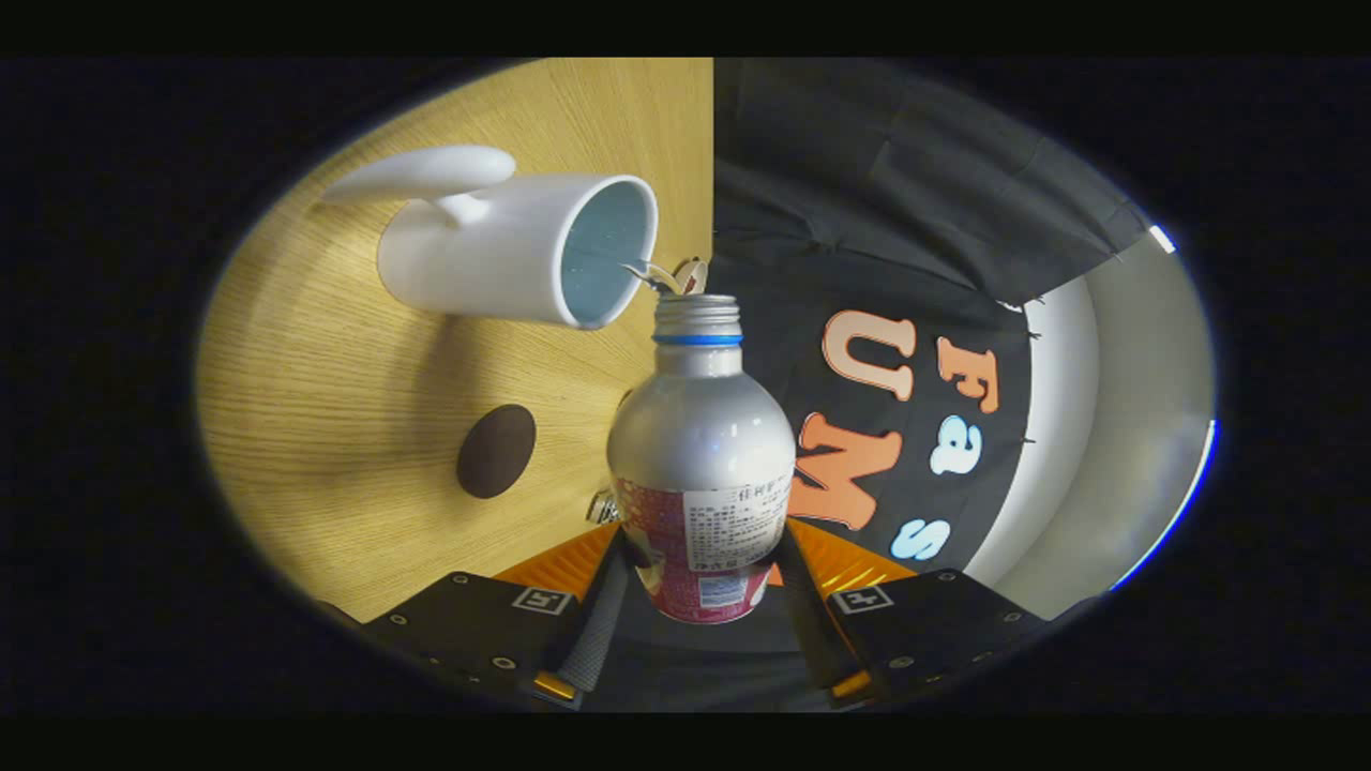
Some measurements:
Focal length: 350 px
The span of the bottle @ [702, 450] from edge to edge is six centimetres.
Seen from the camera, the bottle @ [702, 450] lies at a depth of ten centimetres.
